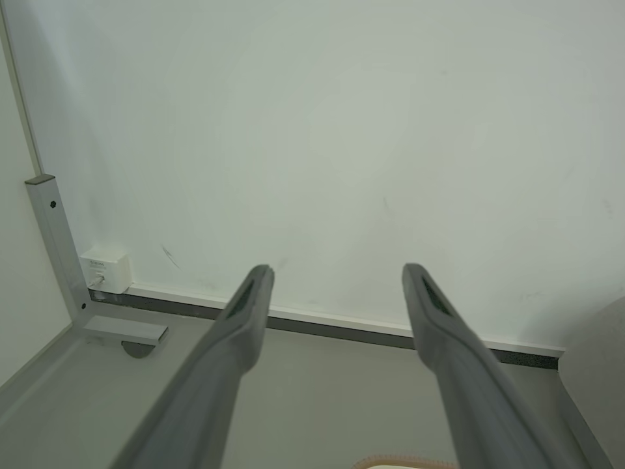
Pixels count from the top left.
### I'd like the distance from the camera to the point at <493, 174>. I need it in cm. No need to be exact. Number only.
58

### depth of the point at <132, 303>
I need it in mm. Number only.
806

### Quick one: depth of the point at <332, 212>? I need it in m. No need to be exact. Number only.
0.66

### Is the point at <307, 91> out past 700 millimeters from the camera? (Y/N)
N

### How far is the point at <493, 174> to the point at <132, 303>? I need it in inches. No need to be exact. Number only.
34

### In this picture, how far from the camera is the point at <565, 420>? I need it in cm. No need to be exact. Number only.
62

